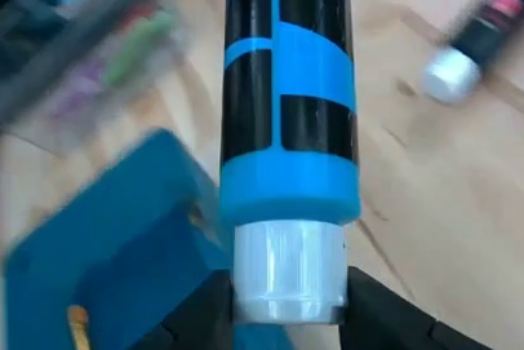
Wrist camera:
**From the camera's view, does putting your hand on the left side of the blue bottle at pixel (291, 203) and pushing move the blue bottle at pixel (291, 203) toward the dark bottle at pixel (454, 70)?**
Yes

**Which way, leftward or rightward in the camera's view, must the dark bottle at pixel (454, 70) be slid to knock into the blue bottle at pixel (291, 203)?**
Leftward

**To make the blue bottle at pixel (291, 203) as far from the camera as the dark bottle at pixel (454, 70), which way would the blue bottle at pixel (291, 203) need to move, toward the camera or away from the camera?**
Away from the camera

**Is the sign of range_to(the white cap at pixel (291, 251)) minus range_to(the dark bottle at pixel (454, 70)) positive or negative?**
Negative

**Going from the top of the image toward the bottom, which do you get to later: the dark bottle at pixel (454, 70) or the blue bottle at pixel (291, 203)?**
The blue bottle

